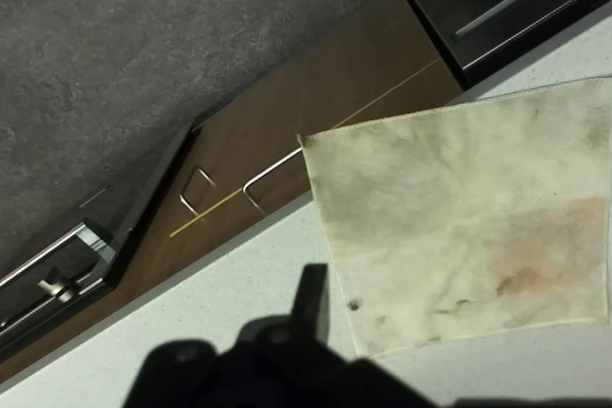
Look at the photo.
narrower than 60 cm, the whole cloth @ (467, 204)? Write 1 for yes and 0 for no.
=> 1
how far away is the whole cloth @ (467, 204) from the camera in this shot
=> It's 21.1 in away.
